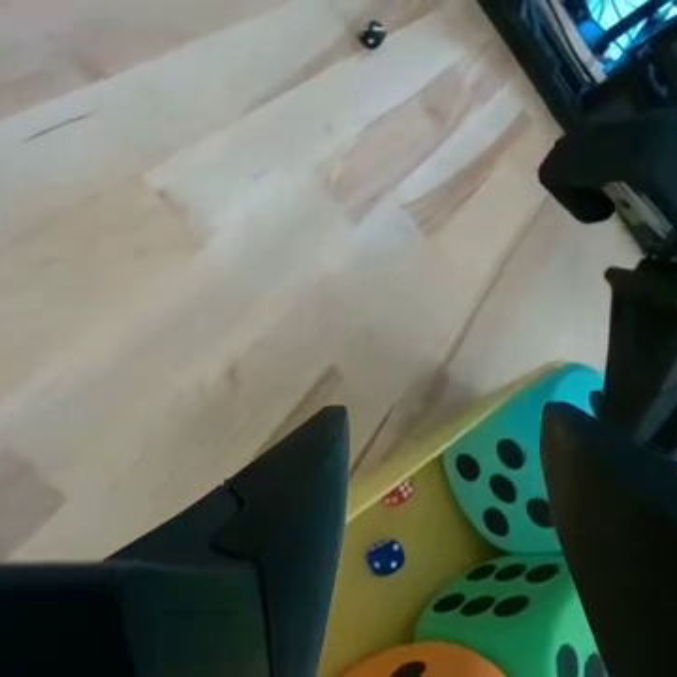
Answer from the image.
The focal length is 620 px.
### What's the lateral misalignment of the teal die @ (493, 463) relative to the jaws in cm? Tell me briefly.
I'd say 3.8 cm right.

### Up or down relative to the camera picture to get the arm pointing at the teal die @ (493, 463)? Tell me briefly.
In the picture, down.

### If we only count the gripper's forward direction, how far is the teal die @ (493, 463) from the fingertips in cm? Tell me briefly.
18.4 cm more.

